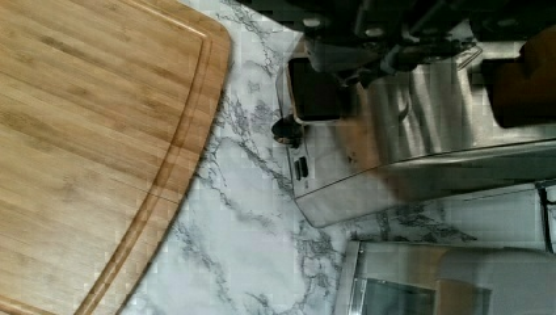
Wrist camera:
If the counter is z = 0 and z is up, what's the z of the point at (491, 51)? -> 190 millimetres
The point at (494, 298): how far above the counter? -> 221 millimetres
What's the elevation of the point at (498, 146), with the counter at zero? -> 185 millimetres
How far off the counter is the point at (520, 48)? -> 198 millimetres
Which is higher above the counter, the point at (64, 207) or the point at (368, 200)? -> The point at (368, 200)
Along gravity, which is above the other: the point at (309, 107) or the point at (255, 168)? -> The point at (309, 107)
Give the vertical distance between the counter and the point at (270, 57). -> 0 millimetres
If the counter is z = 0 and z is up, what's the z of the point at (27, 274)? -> 19 millimetres
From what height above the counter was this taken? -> 358 millimetres
